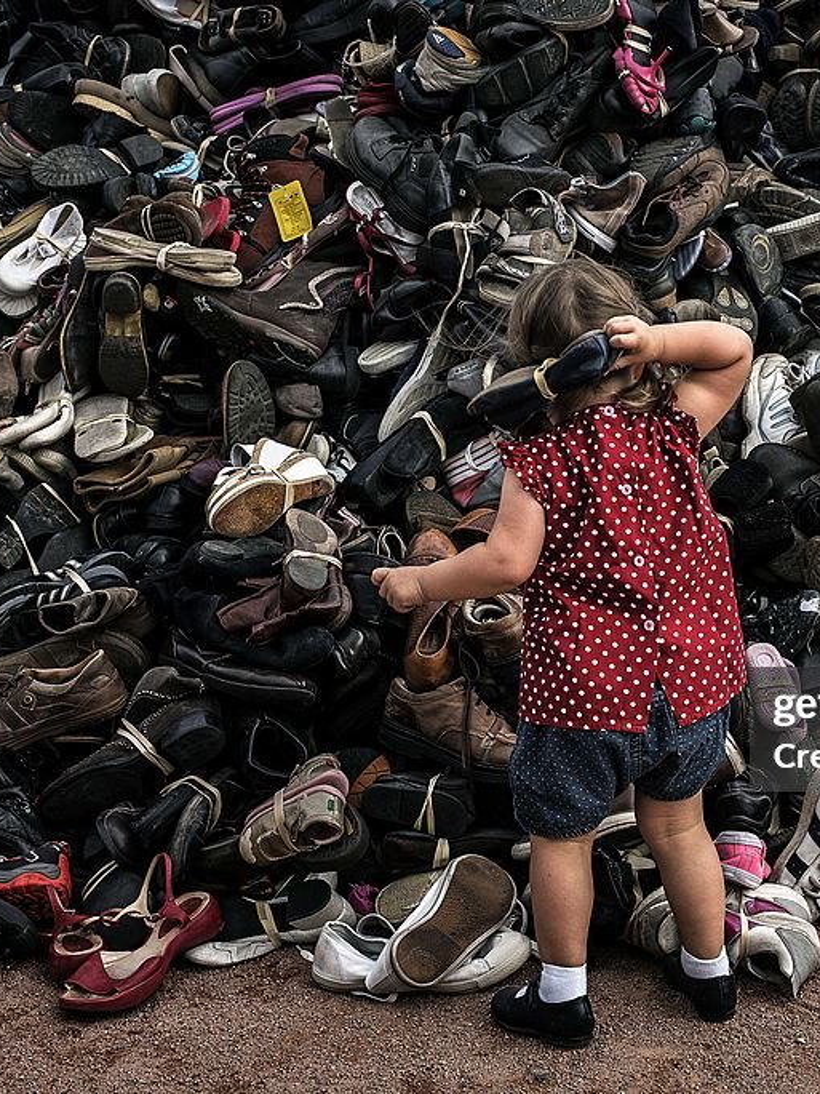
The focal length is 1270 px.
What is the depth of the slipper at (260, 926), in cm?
271.5
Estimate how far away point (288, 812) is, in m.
2.689
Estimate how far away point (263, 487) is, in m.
3.223
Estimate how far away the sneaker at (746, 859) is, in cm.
268.6
